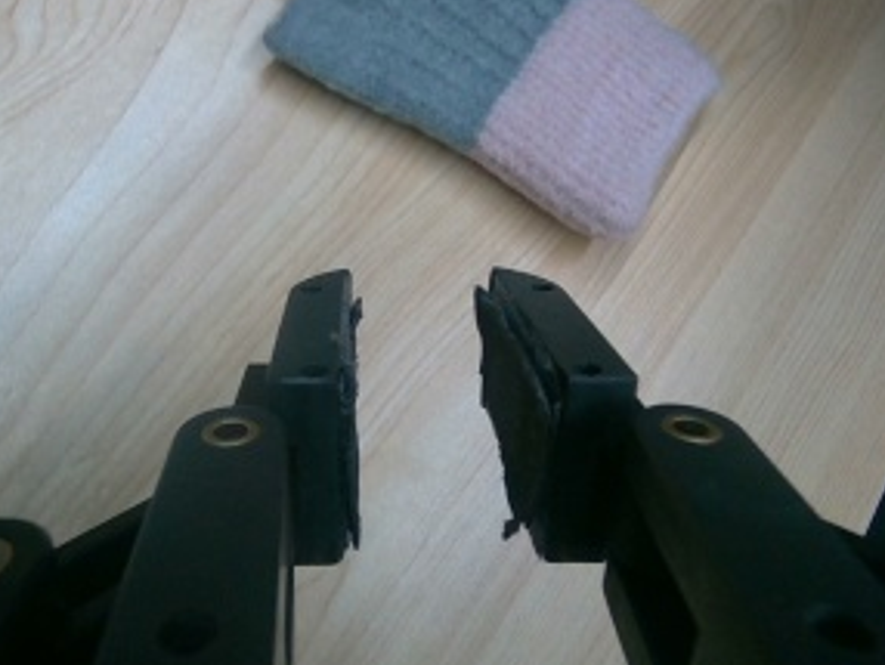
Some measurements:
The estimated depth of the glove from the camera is 20 cm.
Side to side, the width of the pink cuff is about 5 cm.
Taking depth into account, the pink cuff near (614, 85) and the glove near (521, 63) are 3 cm apart.
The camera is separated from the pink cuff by 21 cm.
